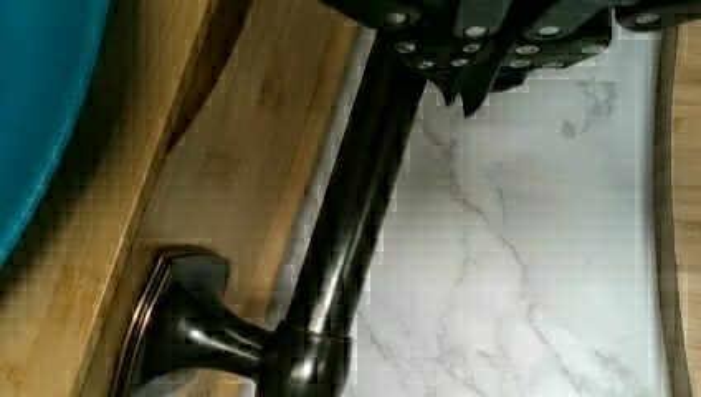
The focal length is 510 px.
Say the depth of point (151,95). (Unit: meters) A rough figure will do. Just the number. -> 0.13
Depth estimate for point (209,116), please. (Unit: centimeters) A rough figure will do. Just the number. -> 15
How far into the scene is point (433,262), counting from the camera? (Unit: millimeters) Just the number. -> 241
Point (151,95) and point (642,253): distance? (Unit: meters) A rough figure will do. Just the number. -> 0.21
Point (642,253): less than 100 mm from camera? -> No
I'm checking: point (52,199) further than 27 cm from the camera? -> No
